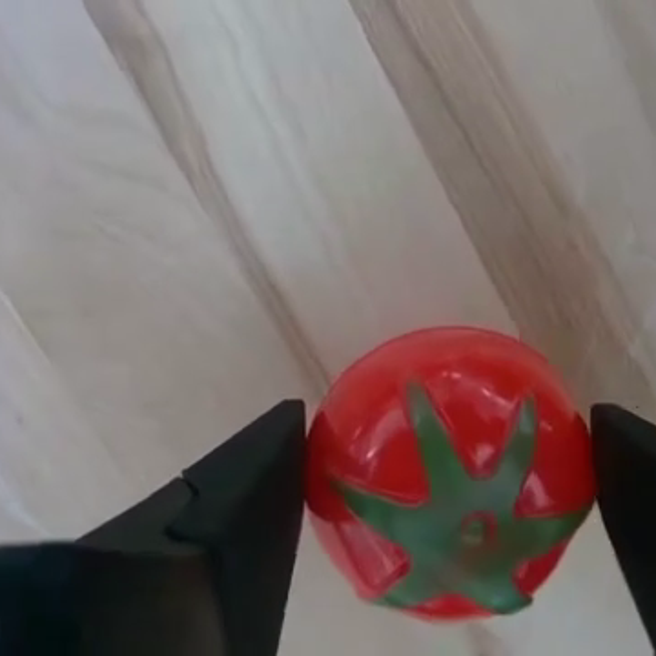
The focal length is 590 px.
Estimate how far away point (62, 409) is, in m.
0.129
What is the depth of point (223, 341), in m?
0.128
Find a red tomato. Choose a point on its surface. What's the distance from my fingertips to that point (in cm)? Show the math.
Where the fingertips would meet: pixel (462, 437), depth ~ 11.0 cm
Red tomato: pixel (449, 474), depth ~ 9.3 cm
Forward = object depth - fingertip depth = 9.3 - 11.0 = -1.7 cm
Right of the fingertips ~ -0.4 cm
Down from the fingertips ~ 0.3 cm
Straight-line distance = sqrt(forward**2 + right**2 + down**2) = sqrt((-1.7)**2 + (-0.4)**2 + 0.3**2) = 1.8 cm
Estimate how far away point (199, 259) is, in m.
0.125
